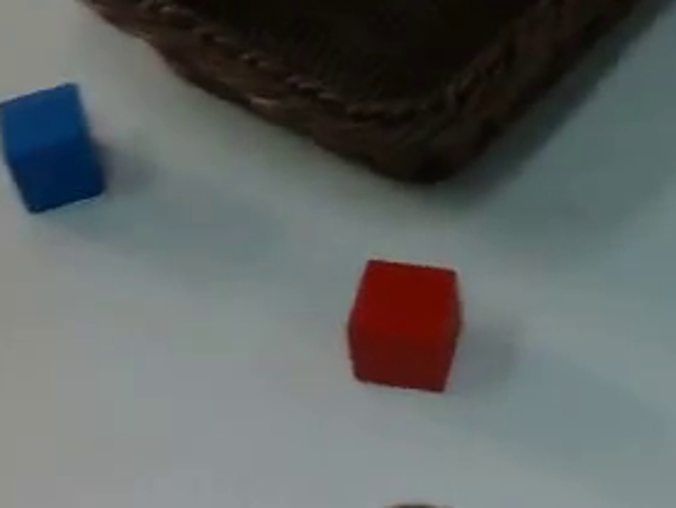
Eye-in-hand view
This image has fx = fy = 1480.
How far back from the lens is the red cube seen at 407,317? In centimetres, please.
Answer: 45.1 cm
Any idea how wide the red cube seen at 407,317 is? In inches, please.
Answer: 1.3 in
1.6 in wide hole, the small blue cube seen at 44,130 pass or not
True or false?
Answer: true
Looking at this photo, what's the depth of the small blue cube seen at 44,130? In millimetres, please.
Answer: 507 mm
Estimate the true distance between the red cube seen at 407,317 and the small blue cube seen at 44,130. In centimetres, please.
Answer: 15.2 cm
